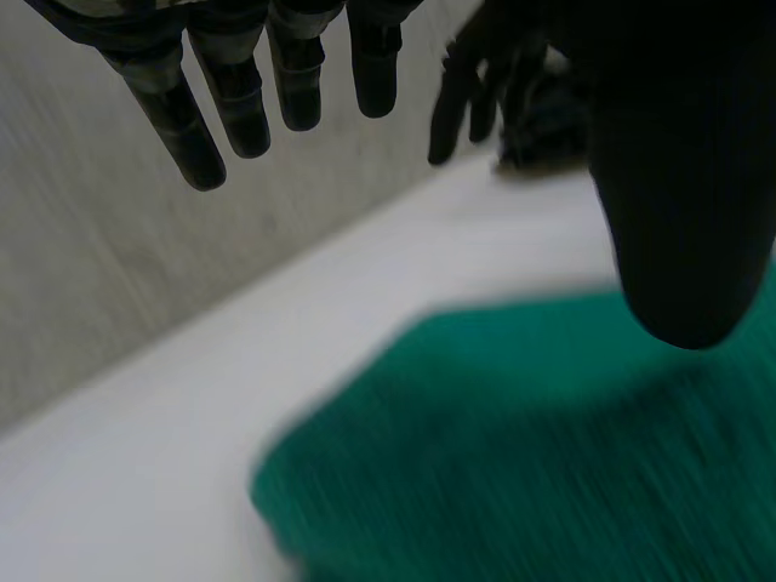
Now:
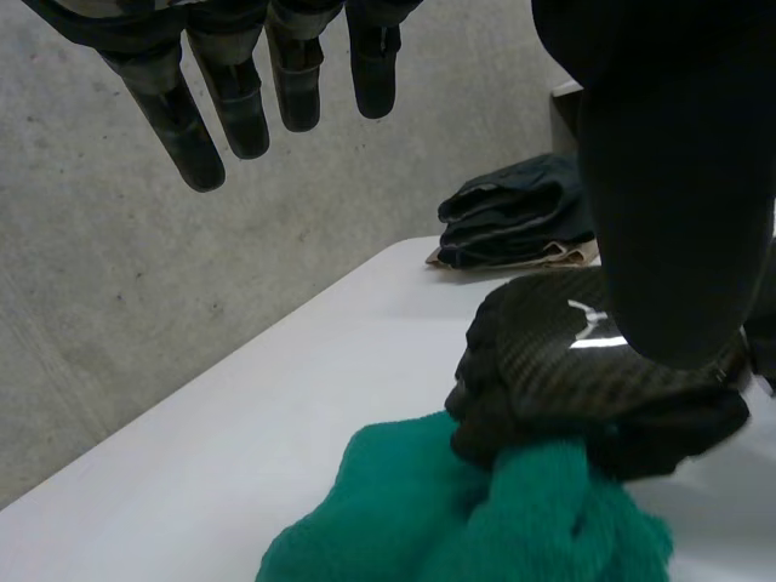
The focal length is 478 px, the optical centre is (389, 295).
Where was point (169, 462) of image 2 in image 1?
[201, 358]
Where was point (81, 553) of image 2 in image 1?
[111, 430]
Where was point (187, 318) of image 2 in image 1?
[238, 228]
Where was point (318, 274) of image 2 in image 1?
[378, 190]
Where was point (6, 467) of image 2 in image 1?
[73, 356]
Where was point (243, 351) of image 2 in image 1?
[294, 264]
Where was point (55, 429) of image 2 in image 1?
[114, 327]
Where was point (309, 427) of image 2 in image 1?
[330, 326]
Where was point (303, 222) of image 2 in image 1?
[361, 133]
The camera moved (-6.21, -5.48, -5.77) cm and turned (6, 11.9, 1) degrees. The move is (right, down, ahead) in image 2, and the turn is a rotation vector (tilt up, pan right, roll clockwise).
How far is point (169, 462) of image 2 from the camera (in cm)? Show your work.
Match in image 1: (201, 358)
Lens distortion: small
Corrected for the turn = (201, 358) rotated by (-6, -11.9, -1) degrees = (70, 425)
Shift in x = 70 - 169 = -99 px
Pixels from centre = 70 - 389 = -319 px
Depth = (focal length * move right - pixels from centre * move ahead) / shift = (478 * (-6.21) - (-319) * (-5.77)) / (-99) = (-2968.38 - 1840.63) / (-99) = -4809.01 / (-99) = 48.6 cm
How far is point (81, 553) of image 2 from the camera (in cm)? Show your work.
Match in image 1: (111, 430)
Lens distortion: small
Corrected for the turn = (111, 430) rotated by (-6, -11.9, -1) degrees = (-55, 521)
Shift in x = -55 - 81 = -136 px
Pixels from centre = -55 - 389 = -444 px
Depth = (focal length * move right - pixels from centre * move ahead) / shift = (478 * (-6.21) - (-444) * (-5.77)) / (-136) = (-2968.38 - 2561.88) / (-136) = -5530.26 / (-136) = 40.7 cm
